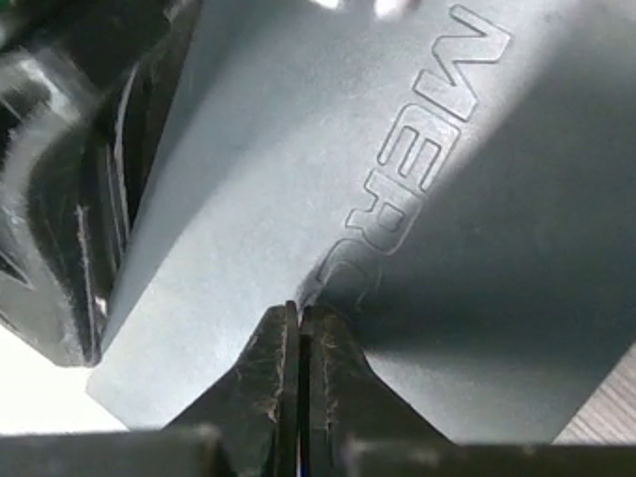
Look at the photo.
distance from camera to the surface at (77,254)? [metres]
0.153 metres
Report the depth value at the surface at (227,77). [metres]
0.153 metres
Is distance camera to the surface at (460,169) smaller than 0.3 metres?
yes
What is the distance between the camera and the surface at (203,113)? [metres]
0.158 metres
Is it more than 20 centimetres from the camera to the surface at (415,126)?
no
